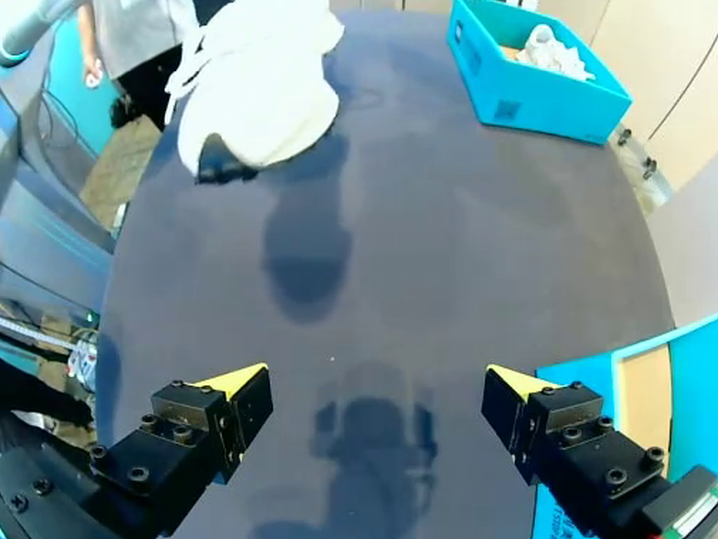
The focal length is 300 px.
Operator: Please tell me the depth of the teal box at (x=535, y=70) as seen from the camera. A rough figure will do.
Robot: That's 0.32 m.
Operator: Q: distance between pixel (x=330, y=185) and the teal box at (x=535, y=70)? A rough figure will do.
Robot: That's roughly 0.37 m.
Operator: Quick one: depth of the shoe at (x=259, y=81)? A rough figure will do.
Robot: About 0.12 m.
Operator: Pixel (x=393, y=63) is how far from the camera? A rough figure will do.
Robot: It's roughly 0.53 m from the lens.
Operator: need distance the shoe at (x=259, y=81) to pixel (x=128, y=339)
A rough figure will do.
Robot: Close to 0.42 m.
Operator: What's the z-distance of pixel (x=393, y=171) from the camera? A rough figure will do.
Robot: Estimated at 0.42 m.
